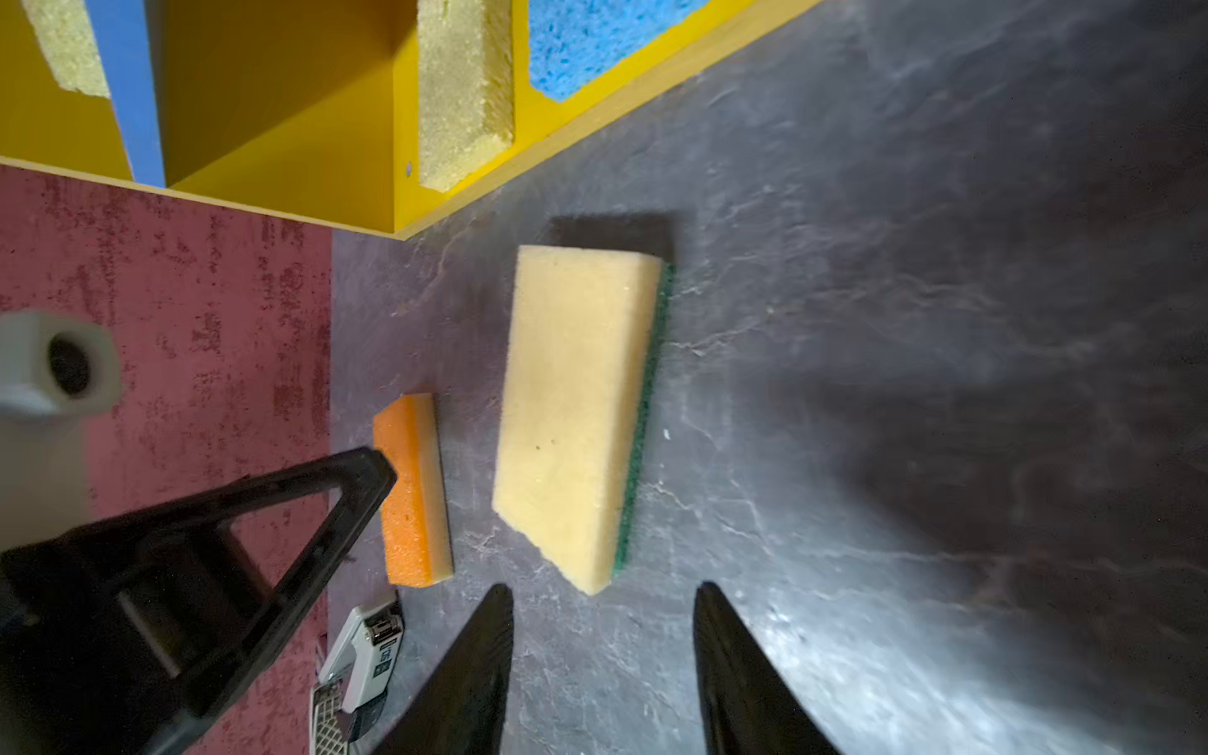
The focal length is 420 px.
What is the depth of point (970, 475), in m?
0.094
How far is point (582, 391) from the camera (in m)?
0.155
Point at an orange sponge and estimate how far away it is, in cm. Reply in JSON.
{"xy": [404, 426], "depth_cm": 28.6}
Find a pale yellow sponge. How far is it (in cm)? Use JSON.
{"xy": [585, 300], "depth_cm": 15.4}
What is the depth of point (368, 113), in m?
0.305
